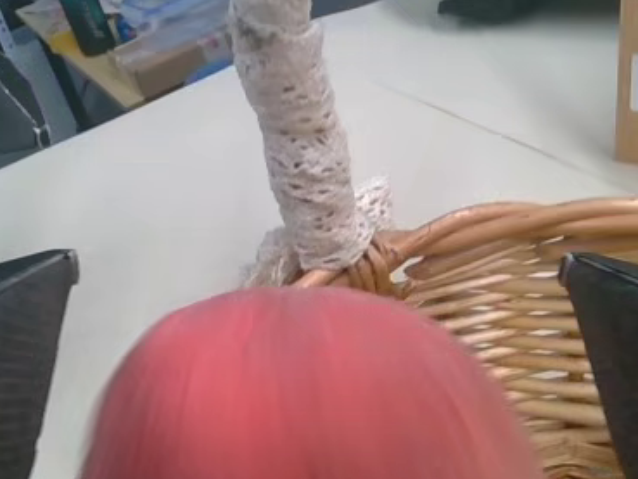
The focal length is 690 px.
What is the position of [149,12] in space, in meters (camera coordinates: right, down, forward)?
(-0.260, -0.349, 1.025)

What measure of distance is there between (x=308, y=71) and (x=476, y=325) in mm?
91

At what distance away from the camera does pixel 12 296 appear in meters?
0.08

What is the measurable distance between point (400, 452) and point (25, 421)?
0.04 meters

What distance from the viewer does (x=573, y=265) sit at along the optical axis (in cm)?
10.2

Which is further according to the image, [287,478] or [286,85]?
[286,85]

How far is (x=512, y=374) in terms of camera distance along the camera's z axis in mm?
203

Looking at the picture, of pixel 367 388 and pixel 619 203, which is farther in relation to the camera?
pixel 619 203

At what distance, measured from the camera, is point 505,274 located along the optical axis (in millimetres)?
191

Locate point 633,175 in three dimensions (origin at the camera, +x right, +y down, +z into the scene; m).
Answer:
(0.162, -0.033, 0.362)

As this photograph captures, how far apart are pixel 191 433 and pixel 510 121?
0.39 metres

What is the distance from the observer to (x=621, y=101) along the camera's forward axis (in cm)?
35.3

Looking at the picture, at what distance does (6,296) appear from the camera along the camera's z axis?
0.247 ft

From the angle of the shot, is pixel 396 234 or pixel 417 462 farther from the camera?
pixel 396 234

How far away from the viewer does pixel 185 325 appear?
0.331 feet

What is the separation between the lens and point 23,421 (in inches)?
3.03

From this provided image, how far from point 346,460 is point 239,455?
0.041 ft

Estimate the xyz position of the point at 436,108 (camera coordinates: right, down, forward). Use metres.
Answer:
(0.079, -0.089, 0.468)

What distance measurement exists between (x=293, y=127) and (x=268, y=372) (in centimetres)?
7.8

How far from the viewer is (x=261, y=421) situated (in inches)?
3.26
